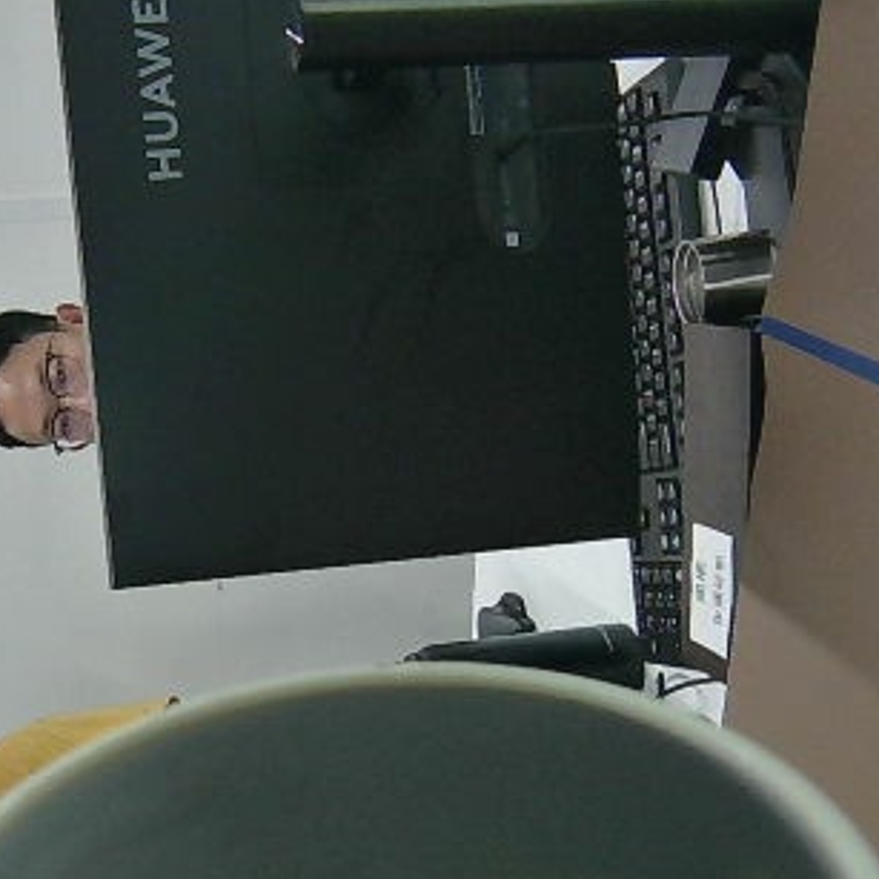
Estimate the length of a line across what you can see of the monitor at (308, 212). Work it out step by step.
Real size: about 31.4 cm
Edges: (77, 234), (616, 183)
Size in the image = sqrt((616 - 77)^2 + (234 - 183)^2) = 541 px
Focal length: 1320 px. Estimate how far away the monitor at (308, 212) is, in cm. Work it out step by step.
Distance = focal length * real size / size in the image = 1320 * 31.4 / 541 = 76.6 cm
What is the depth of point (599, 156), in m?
0.77
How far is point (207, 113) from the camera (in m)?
0.71
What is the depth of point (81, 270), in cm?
70.3
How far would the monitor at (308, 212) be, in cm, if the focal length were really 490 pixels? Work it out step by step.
Distance = focal length * real size / size in the image = 490 * 31.4 / 541 = 28.4 cm
